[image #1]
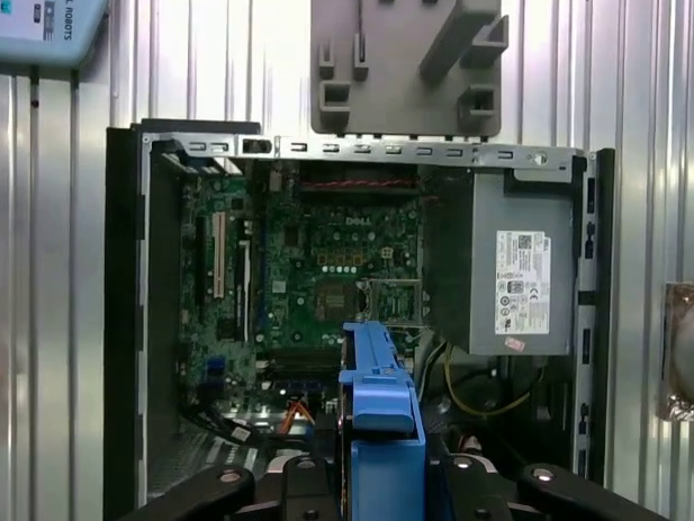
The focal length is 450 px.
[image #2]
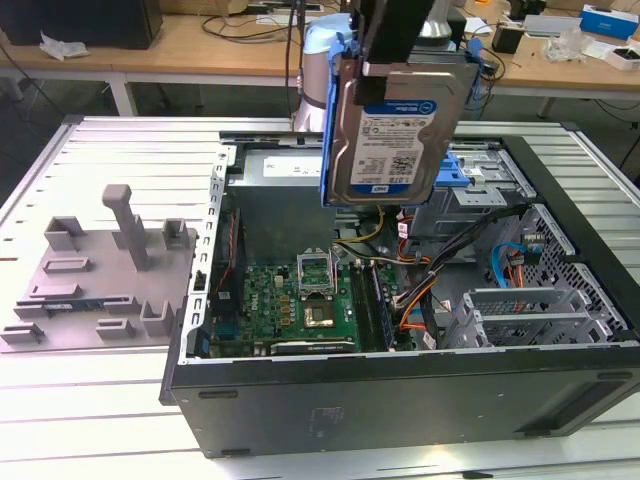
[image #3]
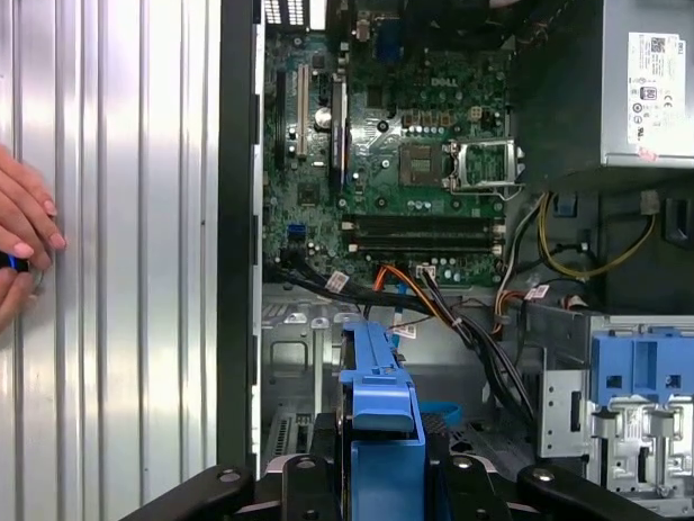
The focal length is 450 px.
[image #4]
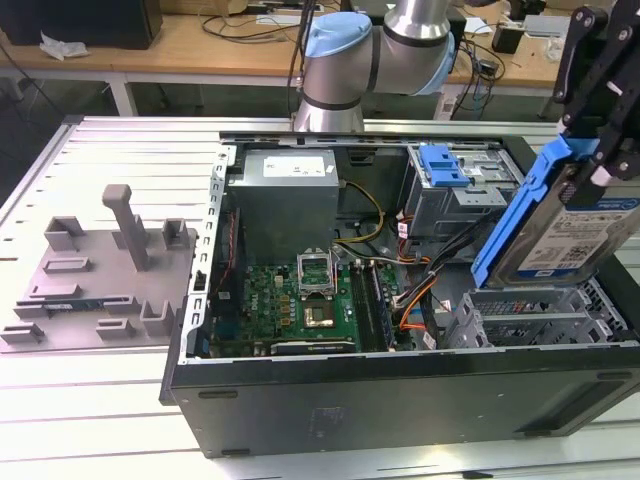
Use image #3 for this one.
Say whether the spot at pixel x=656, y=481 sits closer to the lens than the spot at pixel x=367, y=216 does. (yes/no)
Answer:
yes
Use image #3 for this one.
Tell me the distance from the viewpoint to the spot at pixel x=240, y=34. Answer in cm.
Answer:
approx. 27.5cm
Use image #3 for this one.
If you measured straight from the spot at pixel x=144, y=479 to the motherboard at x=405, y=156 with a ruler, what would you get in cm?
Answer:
approx. 41.6cm
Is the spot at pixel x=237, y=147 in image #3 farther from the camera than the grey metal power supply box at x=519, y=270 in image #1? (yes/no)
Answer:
no
